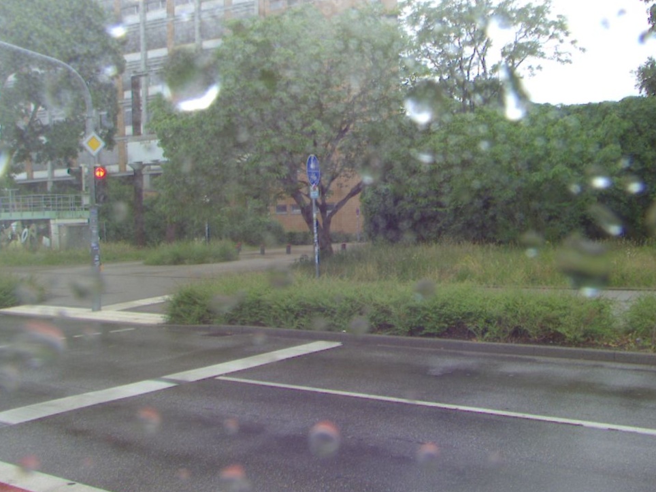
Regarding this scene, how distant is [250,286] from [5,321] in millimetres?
5470

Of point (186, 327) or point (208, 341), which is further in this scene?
point (186, 327)

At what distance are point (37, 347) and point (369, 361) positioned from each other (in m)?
5.00

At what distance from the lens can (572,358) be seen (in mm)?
8436

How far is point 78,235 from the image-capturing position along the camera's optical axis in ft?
121

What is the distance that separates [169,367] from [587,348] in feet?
17.7

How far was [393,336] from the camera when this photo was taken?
32.9 ft

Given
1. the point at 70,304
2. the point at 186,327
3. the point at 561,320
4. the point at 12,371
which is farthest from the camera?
the point at 70,304

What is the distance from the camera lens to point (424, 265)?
17983mm

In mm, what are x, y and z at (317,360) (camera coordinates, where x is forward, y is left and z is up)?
(10988, 161, -1809)

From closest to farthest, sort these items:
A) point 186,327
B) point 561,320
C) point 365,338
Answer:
1. point 561,320
2. point 365,338
3. point 186,327

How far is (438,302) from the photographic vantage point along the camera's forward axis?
982 centimetres

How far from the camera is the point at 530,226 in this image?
2256cm

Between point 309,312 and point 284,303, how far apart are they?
443 mm

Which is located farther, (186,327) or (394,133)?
(394,133)

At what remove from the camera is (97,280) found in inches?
903

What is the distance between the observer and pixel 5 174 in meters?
42.9

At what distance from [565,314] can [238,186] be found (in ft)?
59.2

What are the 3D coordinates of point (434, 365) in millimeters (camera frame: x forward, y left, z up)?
(8198, -1322, -1416)

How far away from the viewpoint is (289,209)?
61426mm

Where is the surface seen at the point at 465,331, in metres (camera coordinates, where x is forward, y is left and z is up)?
(9.92, -2.05, -1.23)

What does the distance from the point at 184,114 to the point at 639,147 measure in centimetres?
1705

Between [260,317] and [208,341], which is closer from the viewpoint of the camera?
[208,341]
